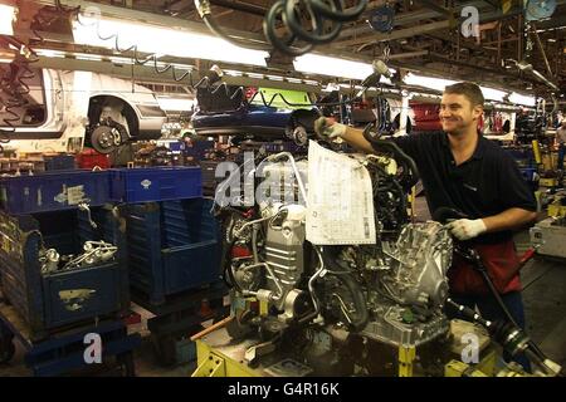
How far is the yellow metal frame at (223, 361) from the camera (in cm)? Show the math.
Edges: (190, 375), (262, 375)
Real size ~ 31.2 cm
Size in the image = 262 - 190 = 72 px
Focal length ~ 430 px
Distance from the camera = focal length * real size / size in the image = 430 * 31.2 / 72 = 186.3 cm
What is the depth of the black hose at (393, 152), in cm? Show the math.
Edges: (369, 126), (415, 185)
Real size ~ 34.9 cm
Size in the image = sqrt((415 - 369)**2 + (185 - 126)**2) = 75 px
Distance from the camera = focal length * real size / size in the image = 430 * 34.9 / 75 = 200.1 cm
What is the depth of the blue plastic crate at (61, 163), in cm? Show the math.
Edges: (43, 163), (75, 161)
Real size ~ 38.1 cm
Size in the image = sqrt((75 - 43)**2 + (163 - 161)**2) = 32 px
Distance from the camera = focal length * real size / size in the image = 430 * 38.1 / 32 = 512.0 cm
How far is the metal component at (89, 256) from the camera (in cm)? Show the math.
Edges: (65, 261), (117, 250)
Real size ~ 37.8 cm
Size in the image = sqrt((117 - 65)**2 + (261 - 250)**2) = 53 px
Distance from the camera = focal length * real size / size in the image = 430 * 37.8 / 53 = 306.7 cm
